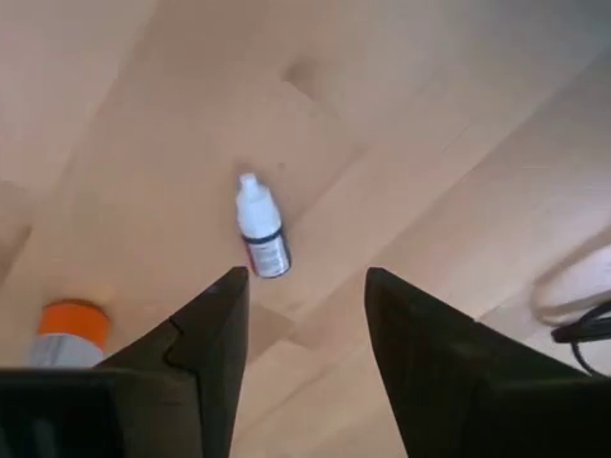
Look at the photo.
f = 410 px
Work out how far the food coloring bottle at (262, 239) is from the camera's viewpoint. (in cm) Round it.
17 centimetres
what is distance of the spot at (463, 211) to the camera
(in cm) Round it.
21 centimetres
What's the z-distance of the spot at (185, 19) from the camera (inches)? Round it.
5 inches
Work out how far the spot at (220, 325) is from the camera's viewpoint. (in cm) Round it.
7 centimetres
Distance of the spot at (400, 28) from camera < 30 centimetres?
yes
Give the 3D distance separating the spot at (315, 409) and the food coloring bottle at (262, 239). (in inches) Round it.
7 inches
